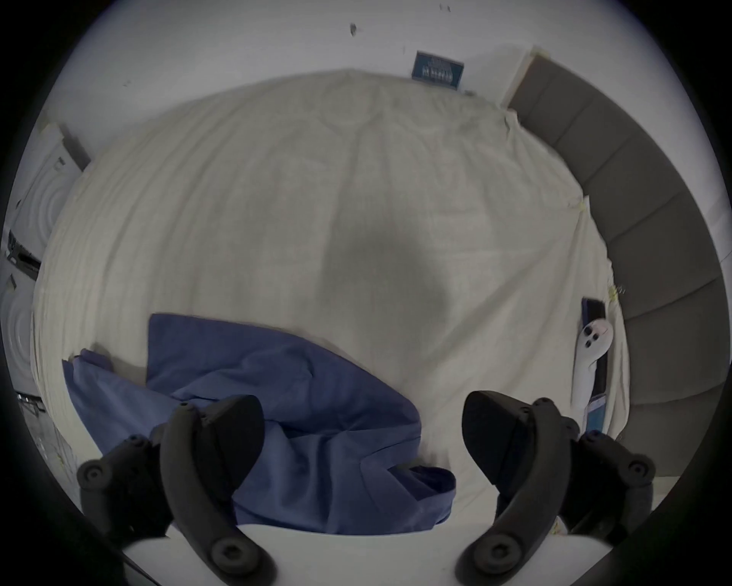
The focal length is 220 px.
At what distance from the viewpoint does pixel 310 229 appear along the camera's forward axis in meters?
0.23

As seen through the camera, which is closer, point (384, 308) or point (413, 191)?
point (384, 308)

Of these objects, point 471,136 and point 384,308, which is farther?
point 471,136

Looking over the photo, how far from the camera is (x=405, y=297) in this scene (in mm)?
212

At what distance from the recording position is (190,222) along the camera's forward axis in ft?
0.72

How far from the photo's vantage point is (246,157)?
0.26 metres

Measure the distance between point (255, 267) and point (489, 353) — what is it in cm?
26.2

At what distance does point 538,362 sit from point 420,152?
0.34 m

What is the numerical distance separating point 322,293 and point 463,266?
0.511 ft

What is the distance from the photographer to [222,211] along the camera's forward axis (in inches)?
8.97

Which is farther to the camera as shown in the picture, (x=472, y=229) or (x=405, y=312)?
(x=472, y=229)

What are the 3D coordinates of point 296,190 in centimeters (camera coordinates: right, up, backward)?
(-8.8, 13.0, -24.5)

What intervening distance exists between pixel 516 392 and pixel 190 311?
1.223ft

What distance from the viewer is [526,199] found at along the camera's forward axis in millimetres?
276

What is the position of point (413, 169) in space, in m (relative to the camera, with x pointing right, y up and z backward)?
(0.067, 0.177, -0.273)

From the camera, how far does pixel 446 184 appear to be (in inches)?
10.53

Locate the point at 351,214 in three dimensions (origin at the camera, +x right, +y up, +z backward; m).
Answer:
(-0.017, 0.091, -0.238)

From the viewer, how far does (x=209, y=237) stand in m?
0.21

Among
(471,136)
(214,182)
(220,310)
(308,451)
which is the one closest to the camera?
(308,451)

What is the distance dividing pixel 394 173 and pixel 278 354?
26.2 centimetres

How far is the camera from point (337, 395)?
16.9 centimetres

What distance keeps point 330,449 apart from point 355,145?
0.39 m

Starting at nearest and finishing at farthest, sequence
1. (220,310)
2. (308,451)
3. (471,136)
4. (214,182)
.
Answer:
1. (308,451)
2. (220,310)
3. (214,182)
4. (471,136)
